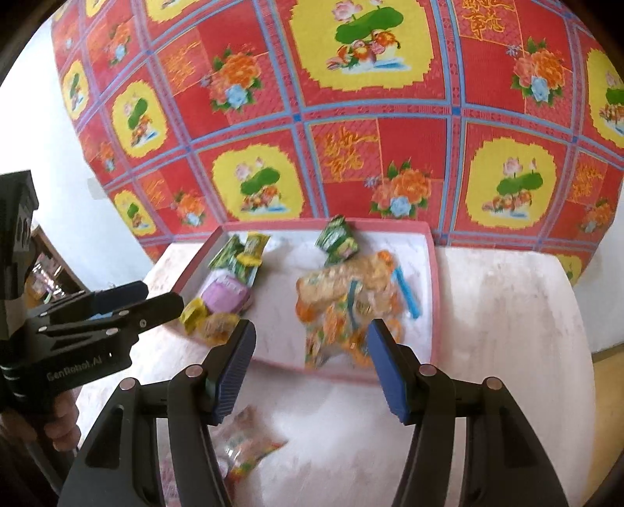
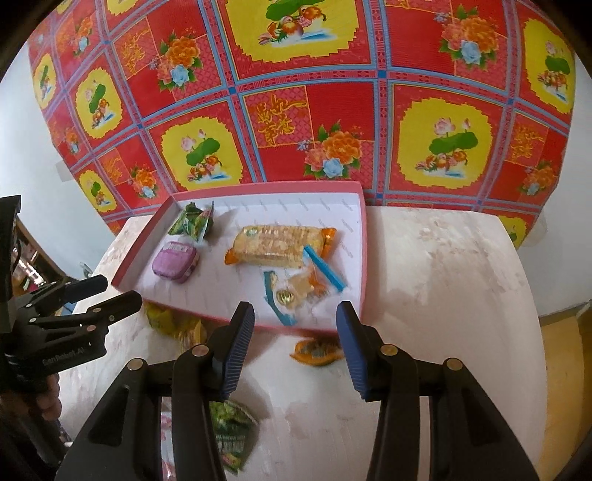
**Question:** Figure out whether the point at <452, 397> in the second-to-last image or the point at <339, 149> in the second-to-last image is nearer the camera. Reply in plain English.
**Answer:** Closer: the point at <452, 397> in the second-to-last image

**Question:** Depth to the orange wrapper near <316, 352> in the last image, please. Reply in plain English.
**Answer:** Roughly 14.6 cm.

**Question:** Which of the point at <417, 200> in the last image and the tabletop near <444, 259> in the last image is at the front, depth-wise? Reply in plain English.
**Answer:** It looks like the tabletop near <444, 259> in the last image is nearer.

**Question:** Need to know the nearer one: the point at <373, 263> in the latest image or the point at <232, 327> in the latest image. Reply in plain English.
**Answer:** The point at <232, 327> in the latest image is closer.

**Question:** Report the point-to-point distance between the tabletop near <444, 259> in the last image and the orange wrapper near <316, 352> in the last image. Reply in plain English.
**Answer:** roughly 15.5 cm

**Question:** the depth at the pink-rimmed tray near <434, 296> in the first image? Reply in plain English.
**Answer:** Estimated at 18.5 cm.

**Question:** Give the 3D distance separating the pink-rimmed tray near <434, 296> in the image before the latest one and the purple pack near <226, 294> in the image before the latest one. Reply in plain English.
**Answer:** roughly 20.8 cm

